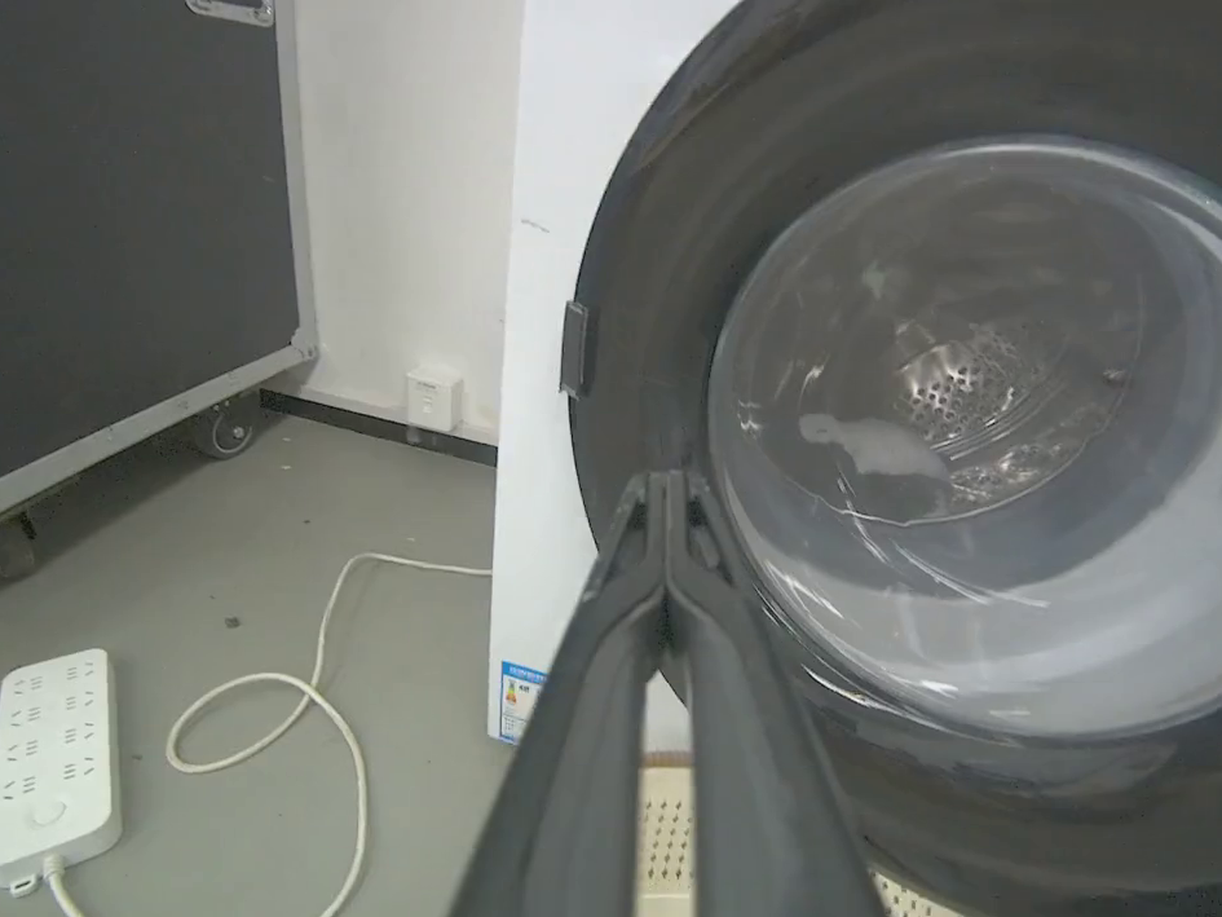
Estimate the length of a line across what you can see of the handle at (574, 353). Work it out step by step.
Actual size ≈ 6.0 cm
Opposite edges: (571, 396), (578, 303)
Size in pixels = sqrt((578 - 571)^2 + (396 - 303)^2) = 93 px
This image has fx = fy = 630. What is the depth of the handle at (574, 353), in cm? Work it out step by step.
Depth = focal length * actual size / size in pixels = 630 * 6.0 / 93 = 40.6 cm
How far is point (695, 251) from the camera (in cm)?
38.2
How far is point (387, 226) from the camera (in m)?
1.026
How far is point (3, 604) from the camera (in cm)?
73.1
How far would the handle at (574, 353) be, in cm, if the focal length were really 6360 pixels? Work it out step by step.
Depth = focal length * actual size / size in pixels = 6360 * 6.0 / 93 = 410.3 cm
